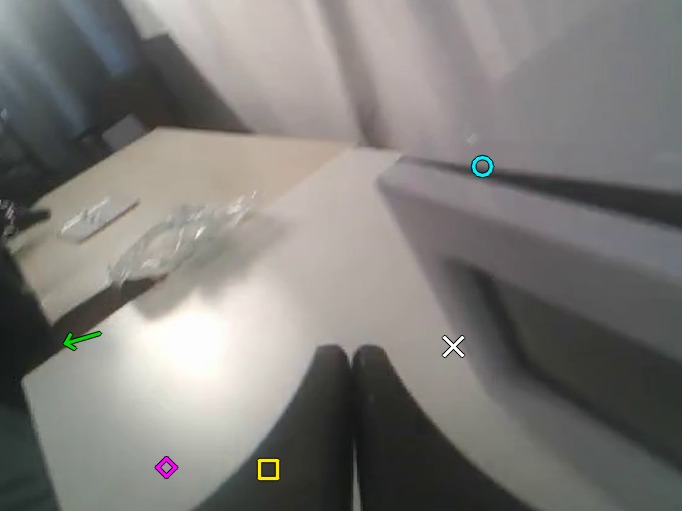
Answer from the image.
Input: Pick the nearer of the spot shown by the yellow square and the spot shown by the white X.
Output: The spot shown by the yellow square.
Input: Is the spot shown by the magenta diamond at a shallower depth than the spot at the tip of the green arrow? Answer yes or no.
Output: Yes.
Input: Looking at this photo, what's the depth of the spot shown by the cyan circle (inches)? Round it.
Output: 15 in.
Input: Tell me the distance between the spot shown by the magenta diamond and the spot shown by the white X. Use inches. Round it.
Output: 13 in.
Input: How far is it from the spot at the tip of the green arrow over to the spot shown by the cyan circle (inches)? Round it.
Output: 33 in.
